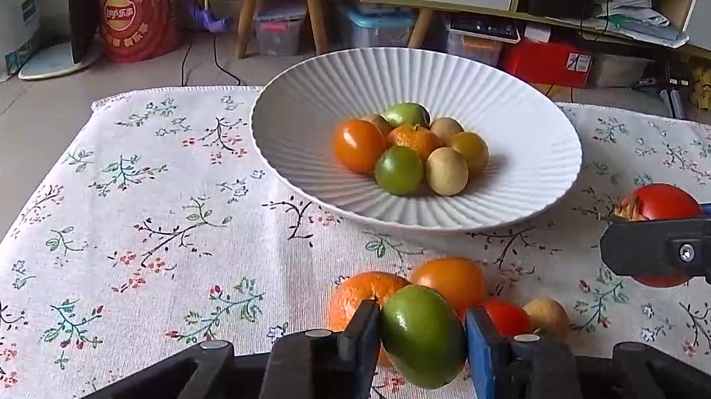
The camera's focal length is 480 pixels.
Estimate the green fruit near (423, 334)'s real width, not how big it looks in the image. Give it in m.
0.023 meters.
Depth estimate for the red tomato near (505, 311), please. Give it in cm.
20.0 centimeters.
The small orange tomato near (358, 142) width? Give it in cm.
3.1 centimeters.
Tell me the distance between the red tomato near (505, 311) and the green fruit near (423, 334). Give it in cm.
7.1 centimeters.
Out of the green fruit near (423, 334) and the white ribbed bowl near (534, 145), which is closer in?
The green fruit.
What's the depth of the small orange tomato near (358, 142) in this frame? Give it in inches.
10.9 inches.
